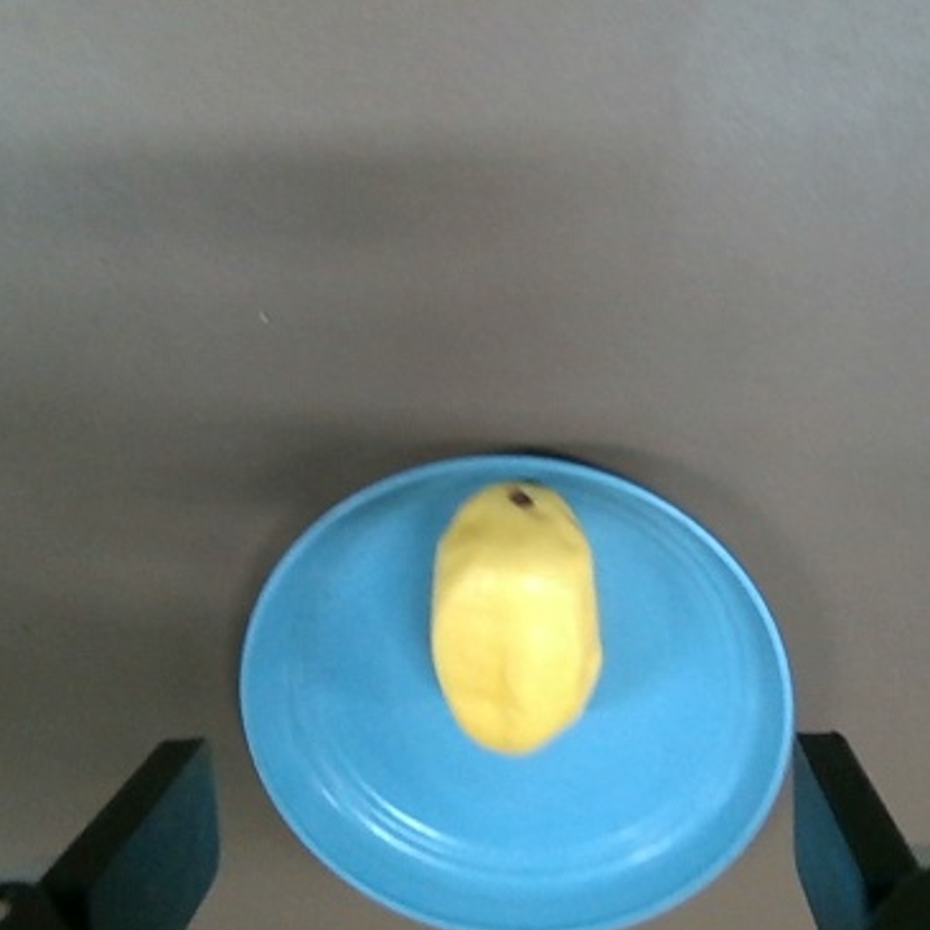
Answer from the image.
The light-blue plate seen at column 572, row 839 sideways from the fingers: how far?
1.4 centimetres right.
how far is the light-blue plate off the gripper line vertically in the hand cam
13.4 centimetres down.
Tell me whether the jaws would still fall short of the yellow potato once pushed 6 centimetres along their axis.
Yes.
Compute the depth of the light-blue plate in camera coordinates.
About 37.7 centimetres.
